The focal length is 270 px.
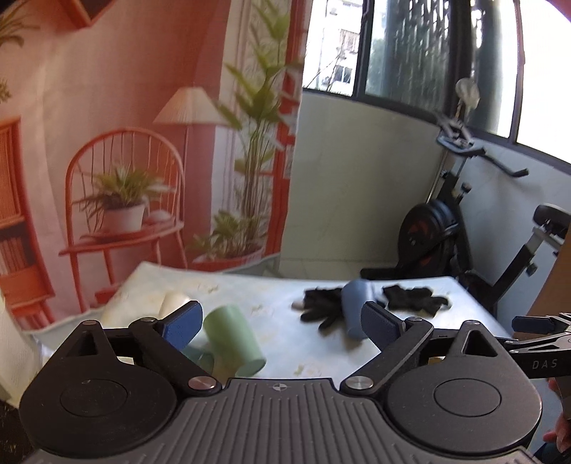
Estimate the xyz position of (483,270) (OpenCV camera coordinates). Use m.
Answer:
(1.069, 0.150, 1.107)

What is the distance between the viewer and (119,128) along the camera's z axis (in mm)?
610

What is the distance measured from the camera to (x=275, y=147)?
102.1cm

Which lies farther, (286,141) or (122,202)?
(286,141)

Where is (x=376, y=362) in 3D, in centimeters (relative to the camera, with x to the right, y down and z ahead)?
(2.8, 3.6, 6.9)

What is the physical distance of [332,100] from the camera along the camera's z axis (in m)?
1.223

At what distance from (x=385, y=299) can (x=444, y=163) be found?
1.284 metres

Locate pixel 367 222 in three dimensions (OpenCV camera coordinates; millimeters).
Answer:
(526, -117, 1576)

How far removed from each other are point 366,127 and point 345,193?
1.299 feet

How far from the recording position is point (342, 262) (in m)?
1.667

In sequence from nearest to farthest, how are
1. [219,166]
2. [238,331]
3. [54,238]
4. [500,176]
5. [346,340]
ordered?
1. [238,331]
2. [346,340]
3. [54,238]
4. [219,166]
5. [500,176]

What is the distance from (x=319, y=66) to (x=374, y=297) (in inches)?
52.29

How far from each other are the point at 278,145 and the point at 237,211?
1.031 feet

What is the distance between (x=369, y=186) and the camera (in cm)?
147.0

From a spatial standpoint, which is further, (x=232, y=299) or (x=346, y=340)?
(x=232, y=299)

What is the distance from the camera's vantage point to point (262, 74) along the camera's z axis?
32.81 inches

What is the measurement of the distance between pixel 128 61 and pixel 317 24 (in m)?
1.113

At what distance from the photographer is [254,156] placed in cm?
97.6

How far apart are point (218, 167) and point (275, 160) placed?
25.6 centimetres

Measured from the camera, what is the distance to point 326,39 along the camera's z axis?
116.7cm

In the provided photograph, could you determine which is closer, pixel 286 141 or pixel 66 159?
pixel 66 159

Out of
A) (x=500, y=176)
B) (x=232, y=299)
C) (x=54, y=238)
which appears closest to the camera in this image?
(x=232, y=299)

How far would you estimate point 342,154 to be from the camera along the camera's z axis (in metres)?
1.365
